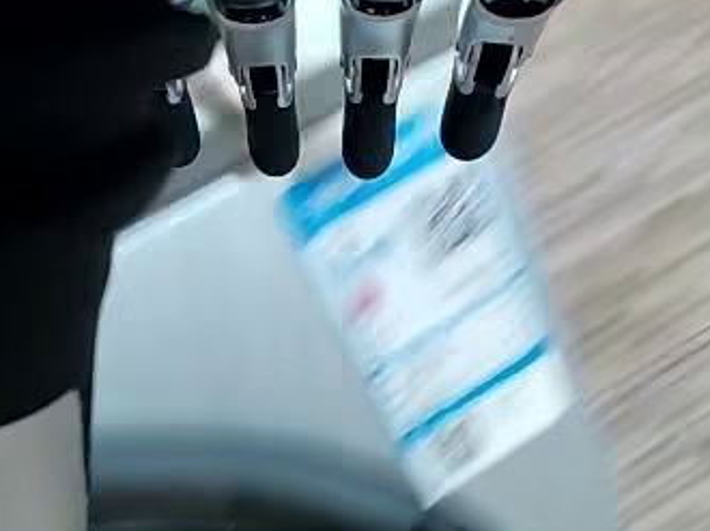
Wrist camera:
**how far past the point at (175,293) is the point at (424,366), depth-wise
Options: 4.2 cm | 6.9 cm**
4.2 cm

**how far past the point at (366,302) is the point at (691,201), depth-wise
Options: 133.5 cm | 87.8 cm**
87.8 cm

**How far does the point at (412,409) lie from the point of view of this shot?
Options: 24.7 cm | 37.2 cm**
24.7 cm

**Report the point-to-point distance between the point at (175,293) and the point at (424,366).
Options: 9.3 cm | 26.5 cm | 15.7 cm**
9.3 cm

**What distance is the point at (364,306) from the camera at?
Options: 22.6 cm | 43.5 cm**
22.6 cm

